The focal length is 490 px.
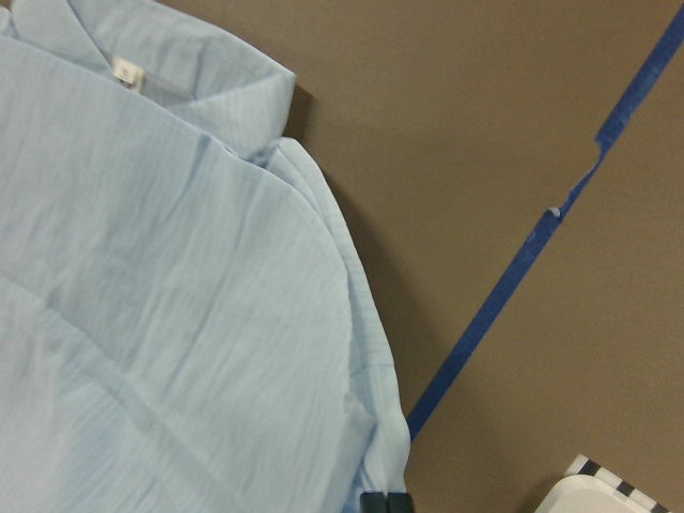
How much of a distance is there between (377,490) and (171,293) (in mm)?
180

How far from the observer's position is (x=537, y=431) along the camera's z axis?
267mm

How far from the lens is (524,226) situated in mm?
265

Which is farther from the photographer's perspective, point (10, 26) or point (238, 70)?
point (10, 26)

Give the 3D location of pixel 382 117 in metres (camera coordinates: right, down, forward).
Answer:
(0.022, -0.078, 0.280)

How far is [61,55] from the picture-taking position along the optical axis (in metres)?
0.320

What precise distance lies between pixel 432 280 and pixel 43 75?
0.284 meters

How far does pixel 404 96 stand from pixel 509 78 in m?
0.056

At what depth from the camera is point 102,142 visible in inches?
12.27

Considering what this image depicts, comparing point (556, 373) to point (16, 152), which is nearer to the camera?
point (556, 373)

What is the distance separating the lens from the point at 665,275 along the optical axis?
250mm

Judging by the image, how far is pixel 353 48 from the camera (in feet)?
0.921

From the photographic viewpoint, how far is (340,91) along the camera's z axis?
28.4cm

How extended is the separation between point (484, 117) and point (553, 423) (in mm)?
169

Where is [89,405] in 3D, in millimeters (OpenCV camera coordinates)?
(-156, 92, 302)

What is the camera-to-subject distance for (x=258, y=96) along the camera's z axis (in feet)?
0.950

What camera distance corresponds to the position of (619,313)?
0.255 m

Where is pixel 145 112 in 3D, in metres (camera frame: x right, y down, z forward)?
(-0.121, -0.087, 0.303)

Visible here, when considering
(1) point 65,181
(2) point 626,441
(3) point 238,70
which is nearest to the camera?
(2) point 626,441

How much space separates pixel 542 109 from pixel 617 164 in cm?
4.7

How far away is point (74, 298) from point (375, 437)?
220mm

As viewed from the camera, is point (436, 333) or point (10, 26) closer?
point (436, 333)

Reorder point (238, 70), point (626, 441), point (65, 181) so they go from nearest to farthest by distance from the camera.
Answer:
1. point (626, 441)
2. point (238, 70)
3. point (65, 181)
